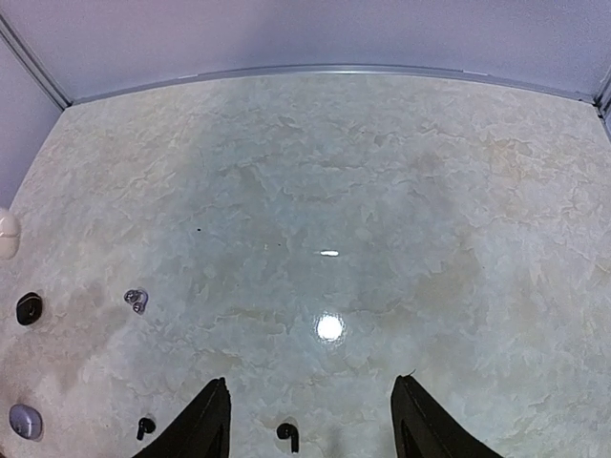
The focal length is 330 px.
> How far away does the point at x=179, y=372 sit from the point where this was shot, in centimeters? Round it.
Around 30 centimeters
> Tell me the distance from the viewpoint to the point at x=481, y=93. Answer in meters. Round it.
Around 0.42 meters
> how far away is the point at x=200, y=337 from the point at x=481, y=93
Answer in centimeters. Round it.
Around 50 centimeters
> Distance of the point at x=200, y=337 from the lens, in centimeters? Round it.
Around 32 centimeters
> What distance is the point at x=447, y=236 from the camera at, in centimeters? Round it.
Around 33 centimeters
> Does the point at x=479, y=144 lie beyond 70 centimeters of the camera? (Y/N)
N
